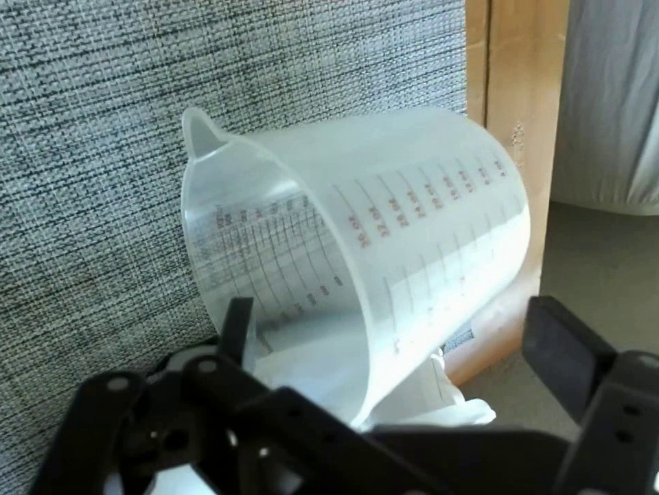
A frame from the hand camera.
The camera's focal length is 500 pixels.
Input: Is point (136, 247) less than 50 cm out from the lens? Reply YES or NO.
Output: YES
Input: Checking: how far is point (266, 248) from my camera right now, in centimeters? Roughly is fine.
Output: 27 cm, roughly.
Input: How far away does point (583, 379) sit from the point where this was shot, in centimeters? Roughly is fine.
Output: About 13 cm from the camera.
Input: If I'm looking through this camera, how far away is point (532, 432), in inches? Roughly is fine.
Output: Its depth is about 4 in.
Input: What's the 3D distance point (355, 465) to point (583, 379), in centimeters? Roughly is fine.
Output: approx 8 cm
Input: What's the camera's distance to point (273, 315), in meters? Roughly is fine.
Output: Around 0.28 m.
